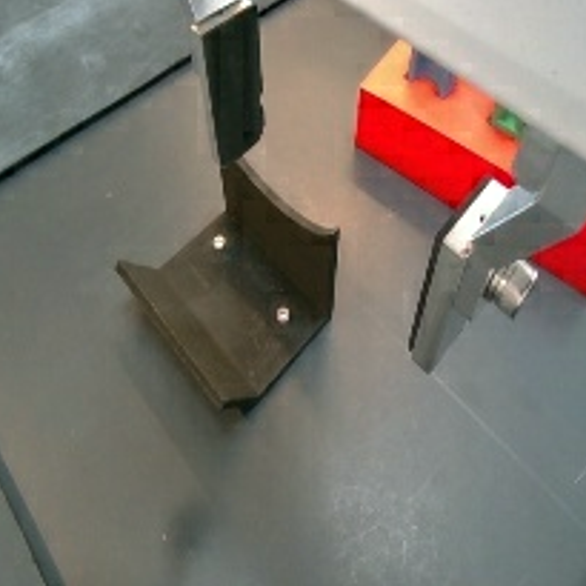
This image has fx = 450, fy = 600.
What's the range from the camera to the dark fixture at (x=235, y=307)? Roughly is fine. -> 34 centimeters
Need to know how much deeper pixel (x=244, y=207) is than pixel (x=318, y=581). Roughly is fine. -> 9 centimeters
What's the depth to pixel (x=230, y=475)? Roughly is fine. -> 29 centimeters
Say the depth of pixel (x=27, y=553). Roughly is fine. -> 26 centimeters
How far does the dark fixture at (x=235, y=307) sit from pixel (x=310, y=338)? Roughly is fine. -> 6 centimeters
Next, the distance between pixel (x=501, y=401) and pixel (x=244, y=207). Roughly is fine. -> 22 centimeters
